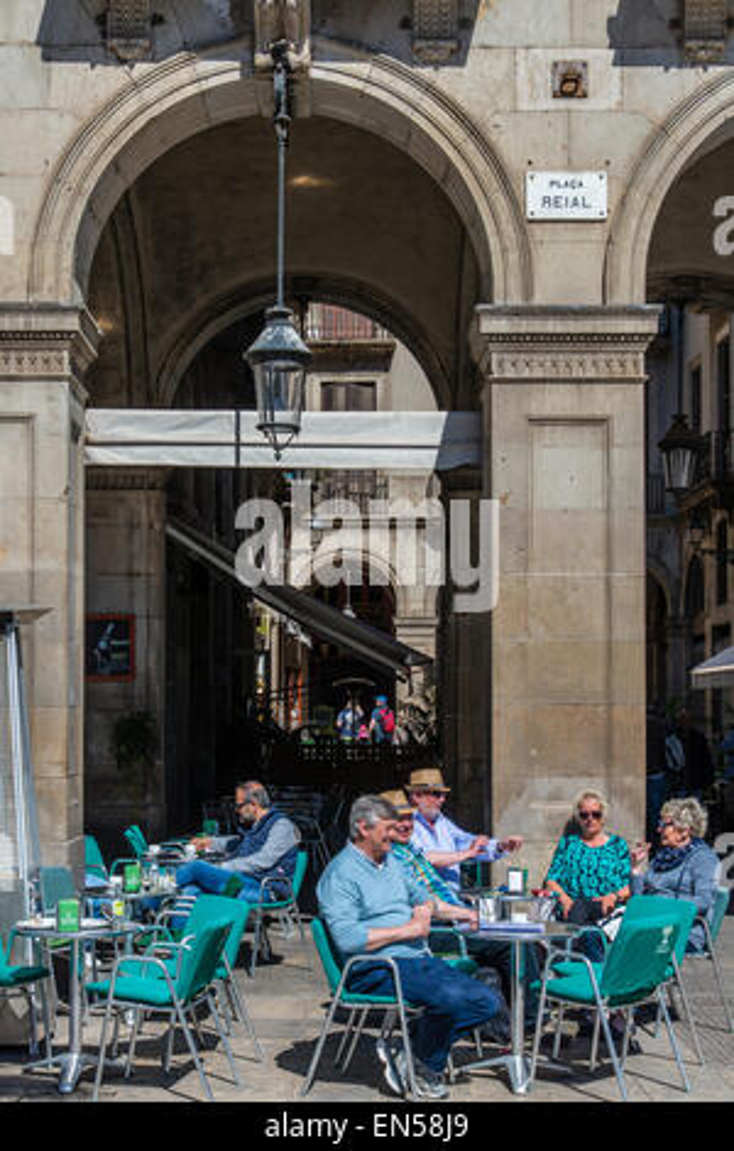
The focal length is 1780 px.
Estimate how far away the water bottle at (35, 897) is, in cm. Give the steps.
Opposite edges: (37, 874), (37, 916)
Physical span ≈ 20.7 cm
Apparent span = 916 - 874 = 42 px
Depth = focal length * physical span / apparent span = 1780 * 20.7 / 42 = 877.3 cm
